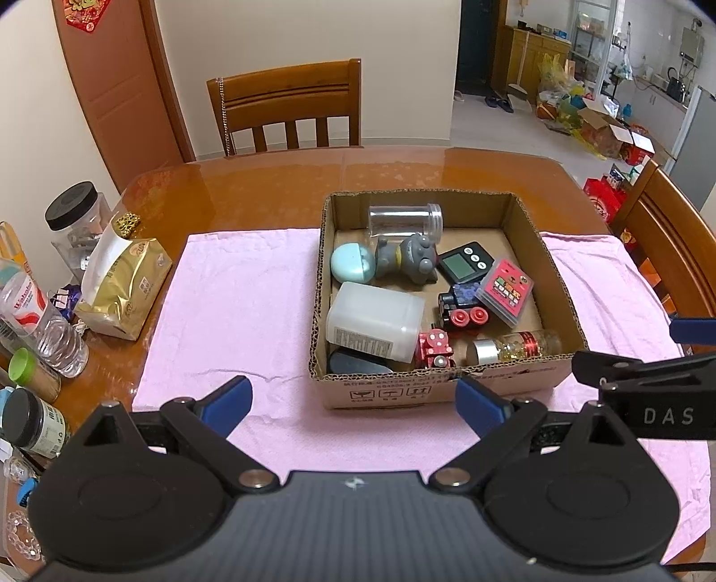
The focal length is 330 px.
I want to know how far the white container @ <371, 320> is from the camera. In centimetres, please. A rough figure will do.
29

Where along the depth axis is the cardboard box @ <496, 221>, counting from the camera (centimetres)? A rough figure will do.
43

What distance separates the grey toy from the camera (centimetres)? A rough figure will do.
35

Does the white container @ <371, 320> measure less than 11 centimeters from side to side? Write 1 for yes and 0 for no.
1

